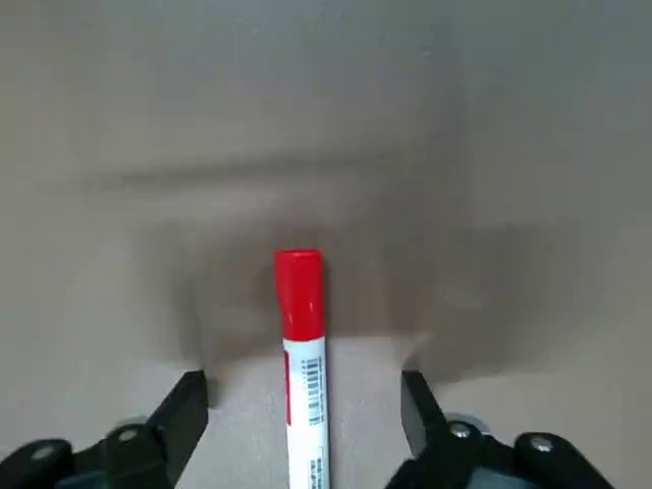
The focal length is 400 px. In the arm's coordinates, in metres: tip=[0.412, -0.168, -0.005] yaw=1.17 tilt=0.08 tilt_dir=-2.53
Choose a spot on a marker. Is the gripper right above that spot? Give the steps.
Marker: at (300, 336)
Going straight down, the gripper lands at: (305, 384)
Error right in the image ~ 0.001 m
Error up in the image ~ 0.026 m
Image right, in the arm's axes = (cos(yaw), sin(yaw)) = (cos(1.17), sin(1.17)) = (0.390, 0.921)
Image up, in the arm's axes = (-sin(yaw), cos(yaw)) = (-0.921, 0.390)
Move = error right * image right + error up * image up = 0.001 * (0.390, 0.921) + 0.026 * (-0.921, 0.390) = (-0.024, 0.011) m
New position = tip + move = (0.412, -0.168) + (-0.024, 0.011) = (0.388, -0.157) m
Distance to move = sqrt((-0.024)**2 + 0.011**2) = 0.026 m
Lined up (within 0.02 m)? 0.026 >= 0.02, so no
